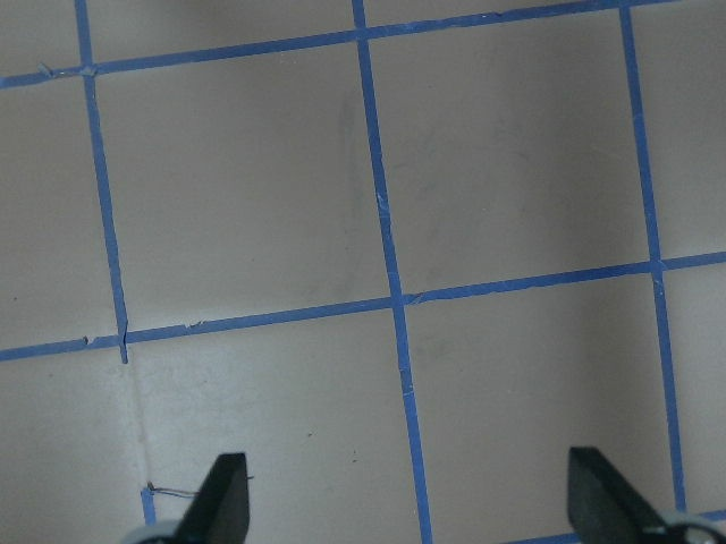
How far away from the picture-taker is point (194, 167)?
0.47m

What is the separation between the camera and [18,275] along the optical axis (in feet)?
1.55

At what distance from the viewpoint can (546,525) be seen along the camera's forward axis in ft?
1.60

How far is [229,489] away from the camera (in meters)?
0.13

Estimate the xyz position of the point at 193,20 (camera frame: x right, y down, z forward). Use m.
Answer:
(-0.152, -0.223, 0.466)

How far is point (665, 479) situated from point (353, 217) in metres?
0.38

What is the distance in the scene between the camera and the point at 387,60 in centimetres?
47.1

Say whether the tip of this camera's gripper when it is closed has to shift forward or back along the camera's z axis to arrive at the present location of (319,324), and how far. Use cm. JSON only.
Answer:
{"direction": "forward", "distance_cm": 31.8}

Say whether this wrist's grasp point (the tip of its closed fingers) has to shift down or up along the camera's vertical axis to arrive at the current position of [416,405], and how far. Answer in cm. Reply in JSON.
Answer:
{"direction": "down", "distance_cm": 6.4}

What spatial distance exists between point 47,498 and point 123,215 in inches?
10.55

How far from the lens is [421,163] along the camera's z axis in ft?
1.56

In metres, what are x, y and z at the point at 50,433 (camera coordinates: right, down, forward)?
(-0.286, 0.147, 0.477)

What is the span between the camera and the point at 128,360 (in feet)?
1.56

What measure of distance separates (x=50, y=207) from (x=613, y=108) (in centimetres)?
51.3

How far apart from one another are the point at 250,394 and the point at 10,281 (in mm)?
237

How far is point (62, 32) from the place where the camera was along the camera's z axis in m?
0.46

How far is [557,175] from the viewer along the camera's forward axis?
47.8 centimetres

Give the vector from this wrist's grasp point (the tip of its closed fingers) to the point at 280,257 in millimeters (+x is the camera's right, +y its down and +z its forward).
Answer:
(-88, -70, 316)

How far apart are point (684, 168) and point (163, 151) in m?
0.47

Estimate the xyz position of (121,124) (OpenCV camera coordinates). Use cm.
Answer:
(-21.6, -13.2, 46.8)

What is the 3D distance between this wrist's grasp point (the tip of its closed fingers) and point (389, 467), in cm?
34.7

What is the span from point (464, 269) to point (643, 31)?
0.883 ft
